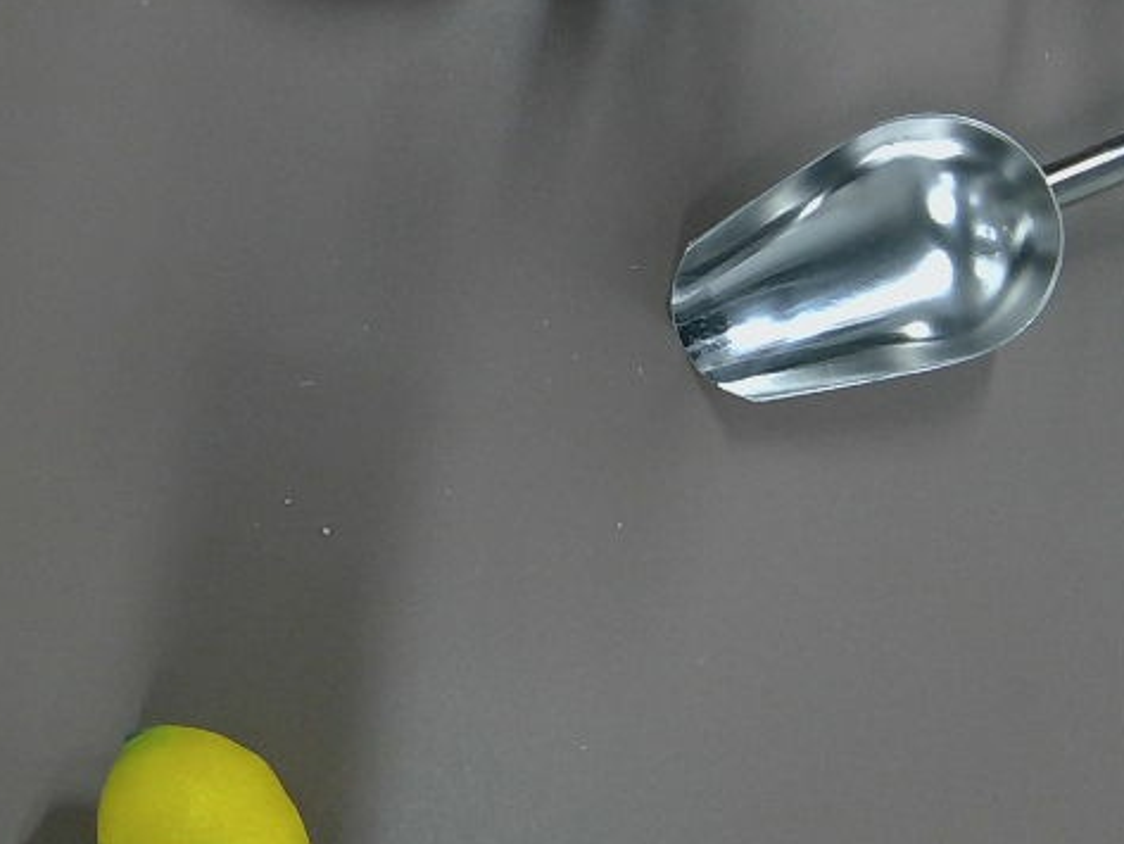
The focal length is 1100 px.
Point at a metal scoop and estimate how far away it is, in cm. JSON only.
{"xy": [904, 257], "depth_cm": 43.3}
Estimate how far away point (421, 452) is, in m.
0.444
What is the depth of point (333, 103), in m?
0.466
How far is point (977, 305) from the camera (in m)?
0.429
